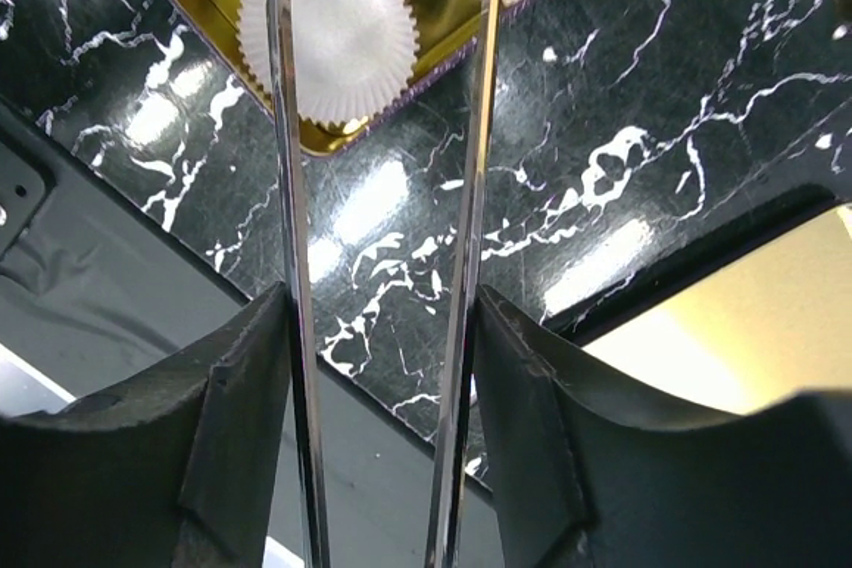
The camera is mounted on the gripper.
1. Along the approach axis only, how far from the fingertips to the empty cup at pixel 327,36 in inches? Reply in plain English.
The gripper's remaining advance to be level with the empty cup at pixel 327,36 is 5.0 inches.
2. Quick one: lateral offset from the jaws to the empty cup at pixel 327,36 in inches? Reply in plain English.
Seen from the wrist camera, the empty cup at pixel 327,36 is offset from the fingertips by 0.9 inches left.
3. Do I correct left or right to get aligned with the tin at pixel 440,9? Reply in plain English.
To bring the tool in line with the tin at pixel 440,9, nudge it right.
